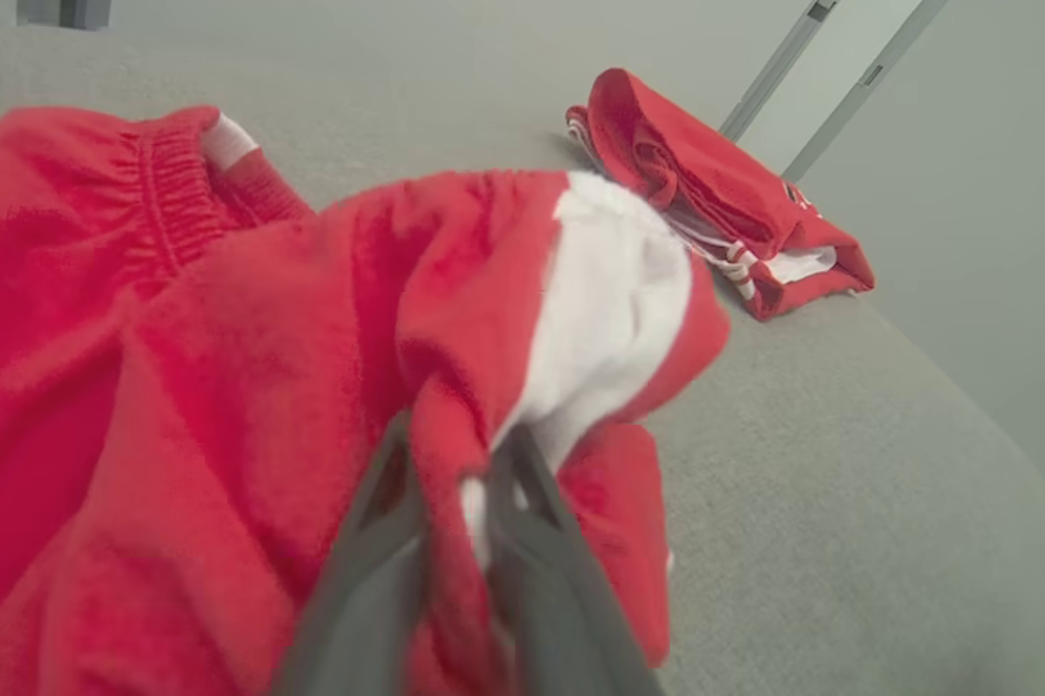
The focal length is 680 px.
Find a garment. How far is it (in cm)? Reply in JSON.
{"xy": [738, 211], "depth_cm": 37.0}
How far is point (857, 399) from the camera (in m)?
0.356
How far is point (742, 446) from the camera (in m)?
0.263
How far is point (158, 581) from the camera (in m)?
0.091
